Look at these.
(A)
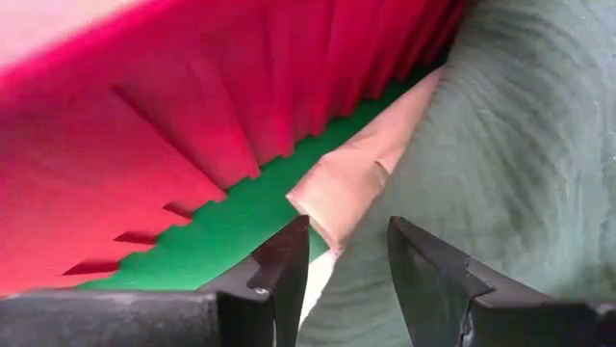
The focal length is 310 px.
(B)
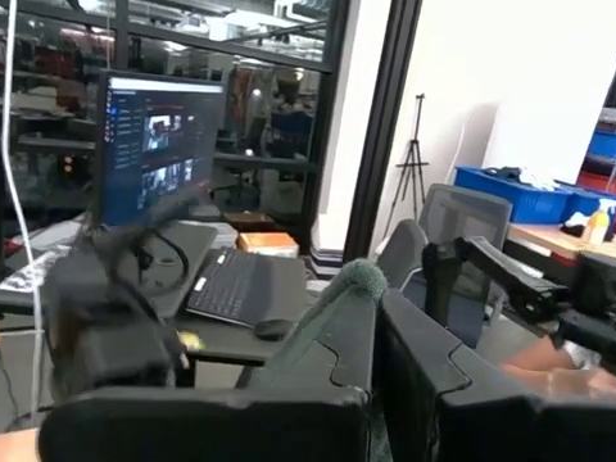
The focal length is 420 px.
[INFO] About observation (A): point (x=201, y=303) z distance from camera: 3.5 centimeters
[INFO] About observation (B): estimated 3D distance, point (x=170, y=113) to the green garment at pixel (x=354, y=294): 105.9 centimeters
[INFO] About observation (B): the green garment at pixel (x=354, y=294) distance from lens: 9.6 centimeters
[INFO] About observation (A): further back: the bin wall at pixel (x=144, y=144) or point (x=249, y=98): point (x=249, y=98)
